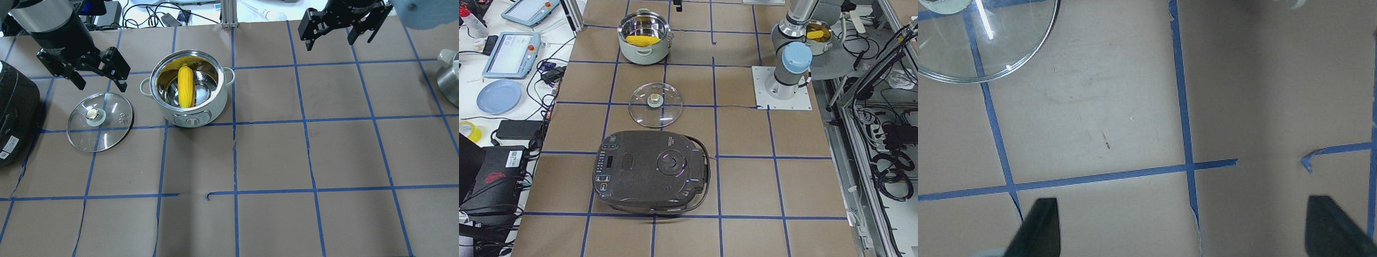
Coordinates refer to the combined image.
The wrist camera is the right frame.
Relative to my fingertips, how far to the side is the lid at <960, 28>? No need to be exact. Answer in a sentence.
The lateral shift required before the jaws line up with the lid at <960, 28> is 246 mm to the left.
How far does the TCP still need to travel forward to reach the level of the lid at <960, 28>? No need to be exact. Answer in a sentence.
The forward distance from the fingertips along the approach axis to the lid at <960, 28> is 342 mm.
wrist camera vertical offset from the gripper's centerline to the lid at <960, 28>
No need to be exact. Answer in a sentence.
Measured in the wrist cam image, the lid at <960, 28>'s vertical distance from the end effector's aim line is 62 mm up.
